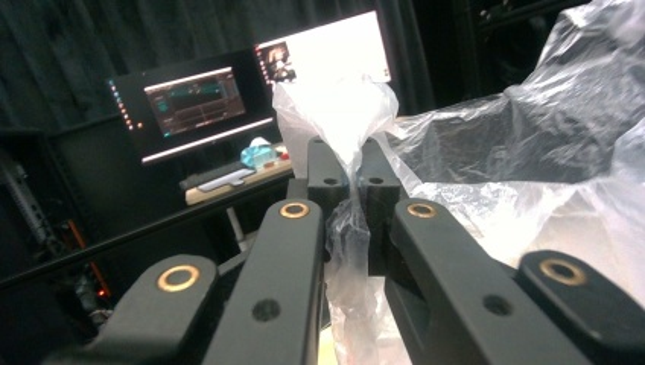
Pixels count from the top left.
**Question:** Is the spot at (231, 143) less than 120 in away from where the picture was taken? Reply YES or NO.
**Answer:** YES

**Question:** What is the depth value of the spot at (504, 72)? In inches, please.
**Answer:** About 53.1 in

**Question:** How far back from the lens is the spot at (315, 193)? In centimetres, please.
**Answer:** About 9.2 cm

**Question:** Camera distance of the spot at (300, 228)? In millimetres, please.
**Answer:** About 74 mm

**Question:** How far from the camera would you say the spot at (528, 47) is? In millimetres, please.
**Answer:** About 1225 mm

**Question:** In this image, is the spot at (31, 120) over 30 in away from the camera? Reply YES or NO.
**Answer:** YES

